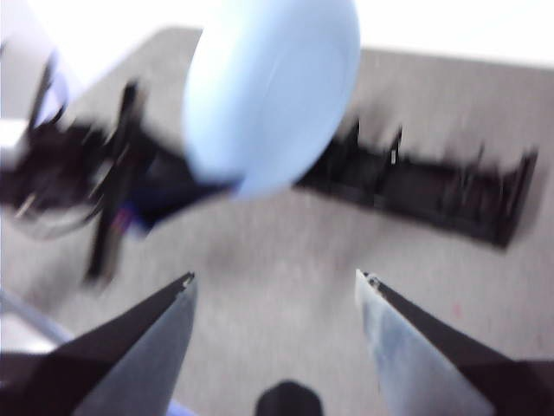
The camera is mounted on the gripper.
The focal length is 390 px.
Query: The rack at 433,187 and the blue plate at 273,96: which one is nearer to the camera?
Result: The blue plate.
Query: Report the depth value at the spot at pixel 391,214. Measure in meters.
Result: 0.572 meters.
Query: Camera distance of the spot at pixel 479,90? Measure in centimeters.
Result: 69.3 centimeters.
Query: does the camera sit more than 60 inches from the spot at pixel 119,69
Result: No.
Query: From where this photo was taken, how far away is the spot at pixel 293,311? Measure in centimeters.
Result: 51.3 centimeters.
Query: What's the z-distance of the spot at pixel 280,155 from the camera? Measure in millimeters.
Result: 382 millimeters.
